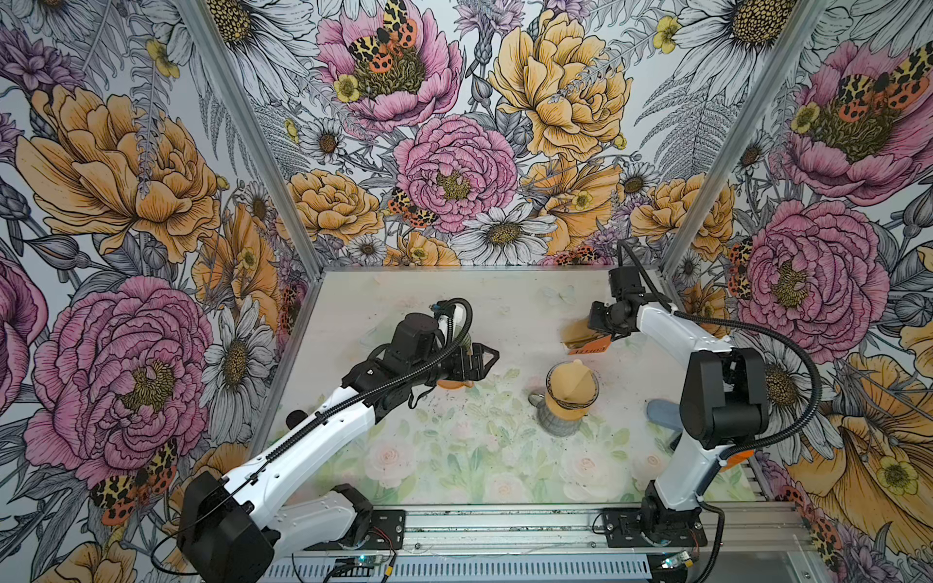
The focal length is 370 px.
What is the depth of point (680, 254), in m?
1.214
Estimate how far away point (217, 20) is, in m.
0.761
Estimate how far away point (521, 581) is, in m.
0.704
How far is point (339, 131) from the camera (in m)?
0.938
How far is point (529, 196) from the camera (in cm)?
108.0
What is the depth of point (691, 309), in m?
1.167
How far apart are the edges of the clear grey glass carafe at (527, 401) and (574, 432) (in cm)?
12.7
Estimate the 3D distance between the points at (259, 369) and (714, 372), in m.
1.010
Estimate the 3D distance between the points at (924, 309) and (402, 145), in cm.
105.4
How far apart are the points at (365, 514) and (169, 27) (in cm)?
97.0
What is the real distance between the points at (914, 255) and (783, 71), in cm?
49.2
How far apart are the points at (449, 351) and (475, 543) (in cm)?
46.5
